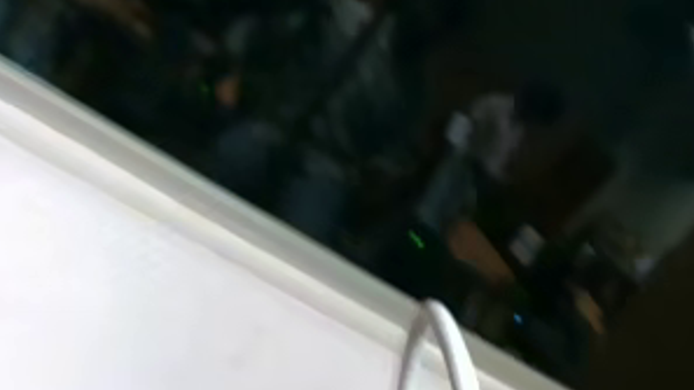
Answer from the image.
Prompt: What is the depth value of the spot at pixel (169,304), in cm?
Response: 53.0 cm

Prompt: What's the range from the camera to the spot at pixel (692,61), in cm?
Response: 194.5 cm

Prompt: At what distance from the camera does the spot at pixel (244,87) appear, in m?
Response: 1.773 m

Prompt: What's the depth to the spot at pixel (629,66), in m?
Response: 1.915 m

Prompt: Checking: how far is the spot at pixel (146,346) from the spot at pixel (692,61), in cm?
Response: 182.9 cm

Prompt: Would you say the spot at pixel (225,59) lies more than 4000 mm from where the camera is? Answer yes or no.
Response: no

